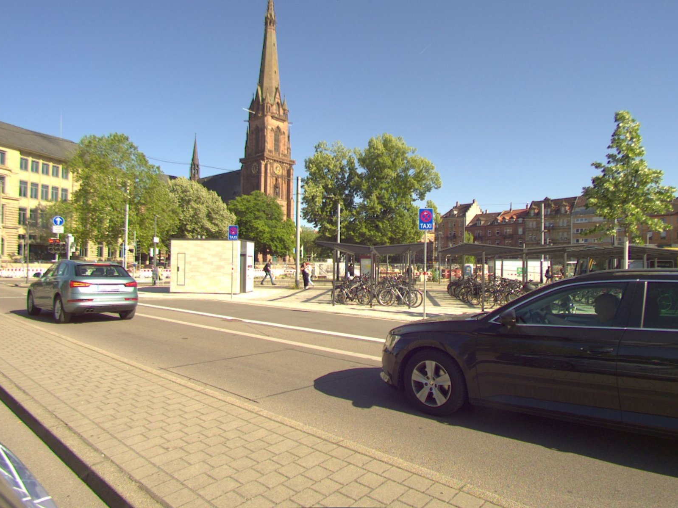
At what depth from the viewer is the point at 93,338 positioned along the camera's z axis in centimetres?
837

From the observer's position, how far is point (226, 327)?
1104cm

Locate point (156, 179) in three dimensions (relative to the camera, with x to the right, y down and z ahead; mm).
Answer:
(-28745, -11450, 66889)

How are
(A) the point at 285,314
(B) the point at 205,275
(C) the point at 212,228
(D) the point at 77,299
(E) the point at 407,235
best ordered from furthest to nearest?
(C) the point at 212,228
(E) the point at 407,235
(B) the point at 205,275
(A) the point at 285,314
(D) the point at 77,299

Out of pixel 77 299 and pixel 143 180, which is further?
pixel 143 180

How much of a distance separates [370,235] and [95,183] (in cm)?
4210

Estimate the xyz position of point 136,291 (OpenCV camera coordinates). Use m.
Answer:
(-5.24, 0.96, 10.98)

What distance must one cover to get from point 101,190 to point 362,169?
37958mm

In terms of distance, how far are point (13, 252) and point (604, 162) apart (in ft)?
266

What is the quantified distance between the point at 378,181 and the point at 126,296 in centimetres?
5765

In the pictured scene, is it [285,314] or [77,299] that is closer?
[77,299]

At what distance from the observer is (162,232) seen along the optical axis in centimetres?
6530

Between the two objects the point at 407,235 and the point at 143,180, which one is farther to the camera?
the point at 143,180

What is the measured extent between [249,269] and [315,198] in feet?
120

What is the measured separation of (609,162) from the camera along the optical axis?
1180 centimetres

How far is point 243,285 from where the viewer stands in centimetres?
2348

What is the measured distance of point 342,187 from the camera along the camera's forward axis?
228 feet

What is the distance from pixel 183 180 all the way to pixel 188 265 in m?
58.0

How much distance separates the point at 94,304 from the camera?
10.2m

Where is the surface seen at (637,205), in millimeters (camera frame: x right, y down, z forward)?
(7549, -1195, 10630)

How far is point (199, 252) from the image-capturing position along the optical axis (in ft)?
73.4

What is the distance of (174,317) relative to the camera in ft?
43.3

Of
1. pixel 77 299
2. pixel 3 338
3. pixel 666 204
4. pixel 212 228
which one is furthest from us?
pixel 212 228
